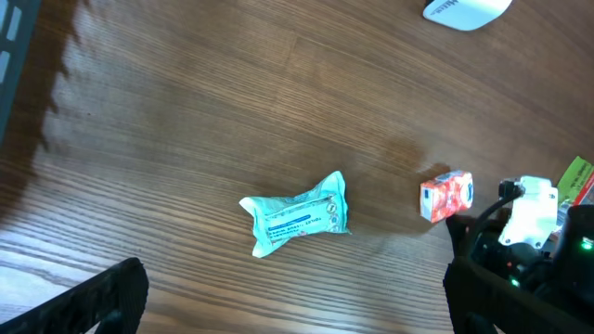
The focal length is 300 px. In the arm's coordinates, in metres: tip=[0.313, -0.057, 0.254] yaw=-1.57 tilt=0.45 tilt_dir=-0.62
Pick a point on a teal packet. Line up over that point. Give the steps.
Teal packet: pixel (308, 213)
Spot straight below the gripper: (235, 174)
Gap right in the picture ≈ 0.076 m
Gap up in the picture ≈ -0.041 m
Picture right, in the arm's axes = (cos(yaw), sin(yaw)) = (cos(-1.57), sin(-1.57)) = (0.001, -1.000)
Picture up, in the arm's axes = (-sin(yaw), cos(yaw)) = (1.000, 0.001)
Move = gap right × picture right + gap up × picture up = 0.076 × (0.001, -1.000) + (-0.041) × (1.000, 0.001) = (-0.041, -0.076) m
Goal = tip + move = (0.313, -0.057) + (-0.041, -0.076) = (0.272, -0.133) m
Distance to move = √((-0.041)² + (-0.076)²) = 0.086 m
Lined up before the move (within 0.02 m)? 0.086 ≥ 0.02, so no
